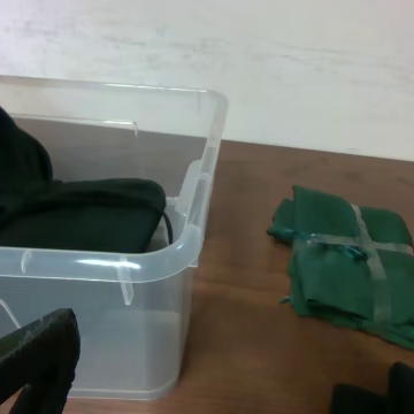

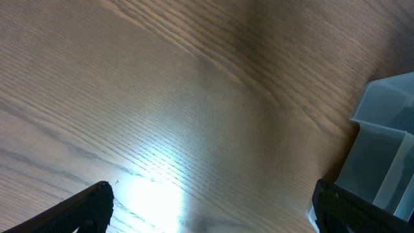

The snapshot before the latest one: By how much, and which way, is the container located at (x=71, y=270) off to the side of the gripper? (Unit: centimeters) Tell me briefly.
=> For the container located at (x=71, y=270): 8.4cm left.
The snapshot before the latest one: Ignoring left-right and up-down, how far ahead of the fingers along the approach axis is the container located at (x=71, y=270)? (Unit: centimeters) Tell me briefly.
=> Around 6.3cm to go.
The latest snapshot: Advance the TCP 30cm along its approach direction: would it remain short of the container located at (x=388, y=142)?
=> no
